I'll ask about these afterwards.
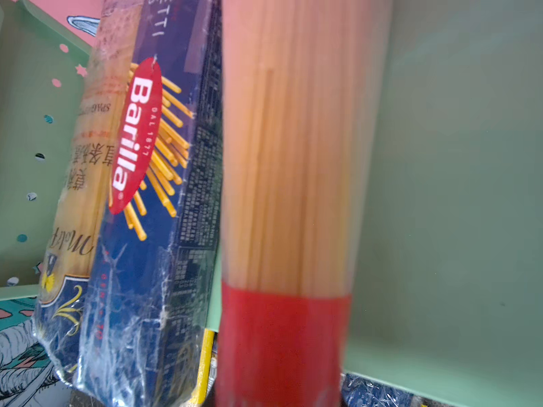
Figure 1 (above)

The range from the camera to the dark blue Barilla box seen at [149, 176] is 0.115m.
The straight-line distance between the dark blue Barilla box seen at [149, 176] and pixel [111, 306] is 0.061m.
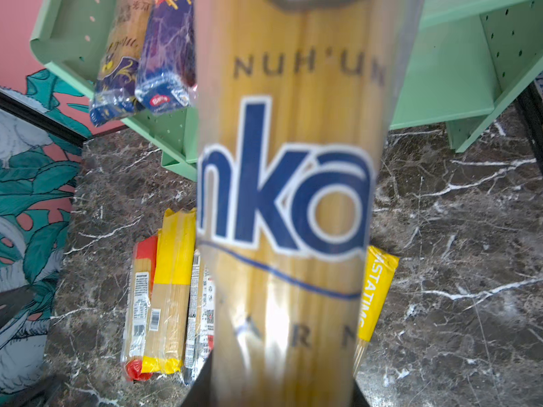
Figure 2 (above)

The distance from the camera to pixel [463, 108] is 0.313m.
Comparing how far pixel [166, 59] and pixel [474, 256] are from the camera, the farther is pixel [474, 256].
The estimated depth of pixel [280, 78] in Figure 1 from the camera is 0.074m.
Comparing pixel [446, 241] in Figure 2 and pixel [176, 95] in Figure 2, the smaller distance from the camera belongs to pixel [176, 95] in Figure 2.
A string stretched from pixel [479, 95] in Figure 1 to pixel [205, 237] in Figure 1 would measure 0.126m.
